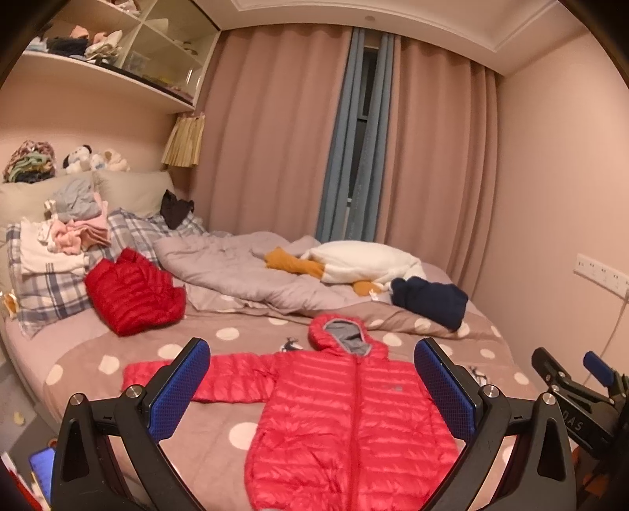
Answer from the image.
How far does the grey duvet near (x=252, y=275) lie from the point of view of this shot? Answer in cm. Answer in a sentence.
I'd estimate 99.6 centimetres.
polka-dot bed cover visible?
Yes
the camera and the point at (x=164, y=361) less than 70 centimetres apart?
Yes
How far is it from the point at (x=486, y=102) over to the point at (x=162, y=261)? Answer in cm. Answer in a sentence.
That's roughly 235.5 centimetres.
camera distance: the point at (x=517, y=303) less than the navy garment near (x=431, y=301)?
No
